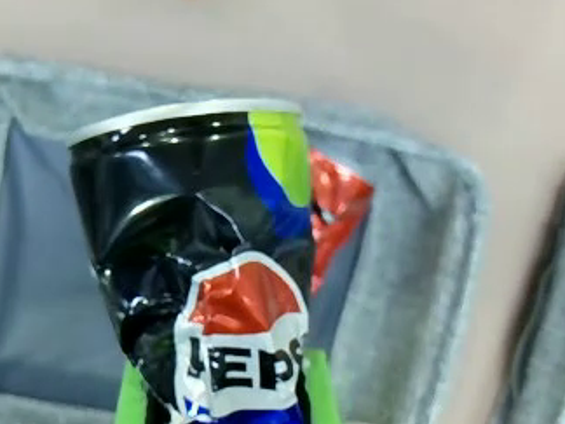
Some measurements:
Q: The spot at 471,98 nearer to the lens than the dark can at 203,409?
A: No
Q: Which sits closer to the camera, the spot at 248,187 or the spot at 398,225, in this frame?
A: The spot at 248,187
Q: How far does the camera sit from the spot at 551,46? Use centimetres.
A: 38.1 cm
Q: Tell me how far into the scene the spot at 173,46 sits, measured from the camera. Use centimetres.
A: 34.2 cm
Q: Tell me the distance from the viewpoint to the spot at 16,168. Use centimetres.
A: 33.0 cm
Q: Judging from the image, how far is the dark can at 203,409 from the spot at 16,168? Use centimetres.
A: 26.1 cm
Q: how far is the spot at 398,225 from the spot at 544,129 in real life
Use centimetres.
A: 12.1 cm
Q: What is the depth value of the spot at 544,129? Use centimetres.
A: 38.7 cm
